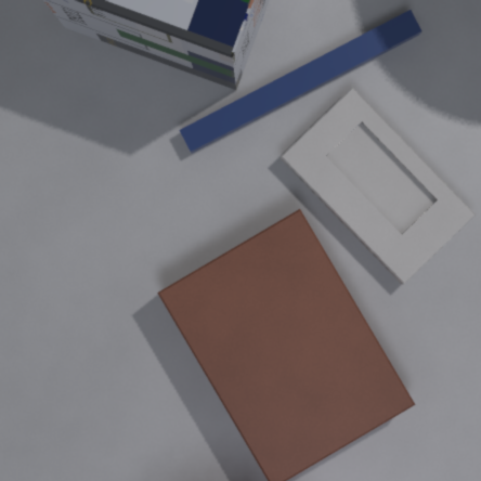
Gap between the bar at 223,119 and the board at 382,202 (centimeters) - 0.7 centimetres
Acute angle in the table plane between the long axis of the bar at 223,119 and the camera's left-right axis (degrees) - 28 degrees
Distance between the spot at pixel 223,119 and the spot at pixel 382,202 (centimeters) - 7.0 centimetres
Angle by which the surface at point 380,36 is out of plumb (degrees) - 90 degrees
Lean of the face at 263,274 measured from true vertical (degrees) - 90 degrees
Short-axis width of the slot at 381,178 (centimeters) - 2.0 centimetres
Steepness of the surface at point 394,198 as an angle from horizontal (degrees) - 0 degrees
